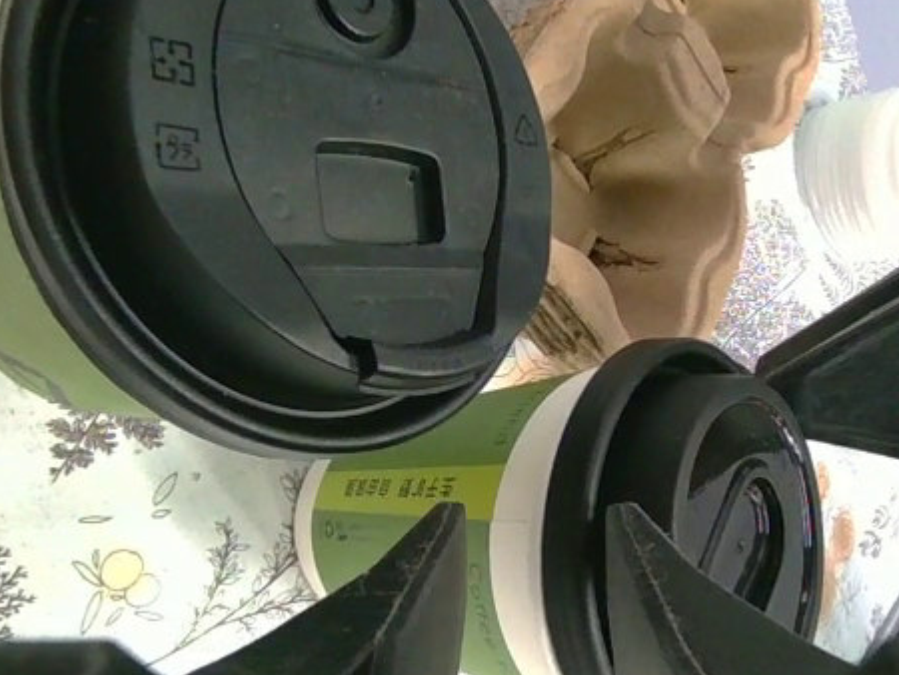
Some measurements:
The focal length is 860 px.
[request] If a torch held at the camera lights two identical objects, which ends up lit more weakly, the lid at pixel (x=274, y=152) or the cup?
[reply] the cup
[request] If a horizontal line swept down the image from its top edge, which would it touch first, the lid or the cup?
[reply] the lid
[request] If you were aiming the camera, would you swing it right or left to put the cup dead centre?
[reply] right
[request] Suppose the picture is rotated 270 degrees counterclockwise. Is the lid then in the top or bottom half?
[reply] top
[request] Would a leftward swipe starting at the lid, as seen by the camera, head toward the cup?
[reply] no
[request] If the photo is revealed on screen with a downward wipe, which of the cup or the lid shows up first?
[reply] the lid
